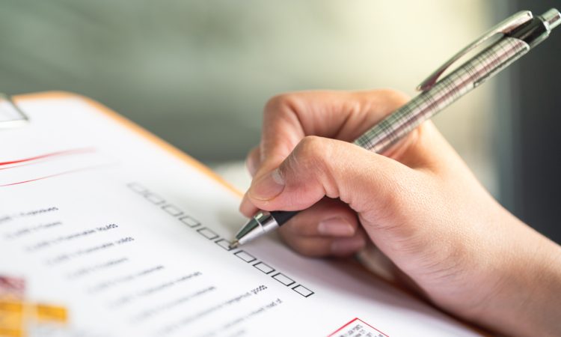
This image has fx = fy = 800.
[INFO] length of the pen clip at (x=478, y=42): 1.7 in
